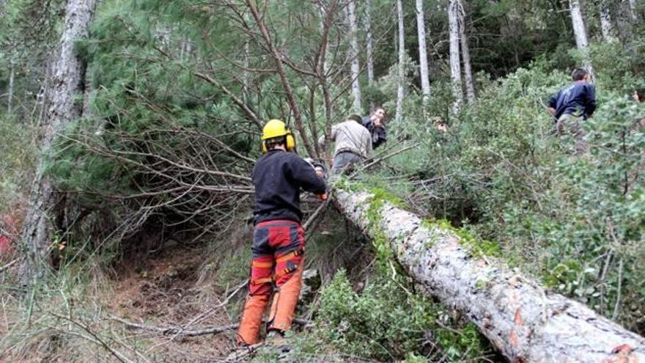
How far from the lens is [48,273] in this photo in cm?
541

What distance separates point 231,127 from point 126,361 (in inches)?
161

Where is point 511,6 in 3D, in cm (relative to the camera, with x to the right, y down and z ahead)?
(623, -576, 1745)

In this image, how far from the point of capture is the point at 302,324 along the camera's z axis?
16.3ft

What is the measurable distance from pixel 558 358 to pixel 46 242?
21.6 feet

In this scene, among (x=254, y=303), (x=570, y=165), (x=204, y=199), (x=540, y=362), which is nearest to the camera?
(x=540, y=362)

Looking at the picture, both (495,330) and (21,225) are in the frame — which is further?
(21,225)

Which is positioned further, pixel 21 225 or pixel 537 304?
pixel 21 225

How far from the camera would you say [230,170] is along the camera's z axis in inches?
277

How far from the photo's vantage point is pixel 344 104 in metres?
9.19

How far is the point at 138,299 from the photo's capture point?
6.29 metres

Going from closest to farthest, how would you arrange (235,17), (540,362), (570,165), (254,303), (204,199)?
1. (540,362)
2. (570,165)
3. (254,303)
4. (235,17)
5. (204,199)

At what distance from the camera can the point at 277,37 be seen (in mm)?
6160

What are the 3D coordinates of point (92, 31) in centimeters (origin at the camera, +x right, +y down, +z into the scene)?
(-300, -196, 691)

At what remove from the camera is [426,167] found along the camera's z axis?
6.22m

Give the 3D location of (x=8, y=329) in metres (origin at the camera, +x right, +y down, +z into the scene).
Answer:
(-2.65, 1.25, 4.46)

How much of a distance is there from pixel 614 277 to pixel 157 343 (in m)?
3.63

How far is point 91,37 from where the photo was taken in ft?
23.4

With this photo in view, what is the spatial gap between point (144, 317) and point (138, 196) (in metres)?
1.51

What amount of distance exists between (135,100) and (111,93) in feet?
0.92

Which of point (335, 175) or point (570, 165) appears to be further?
point (335, 175)

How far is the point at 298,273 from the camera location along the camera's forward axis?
491cm

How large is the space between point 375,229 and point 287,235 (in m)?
0.94
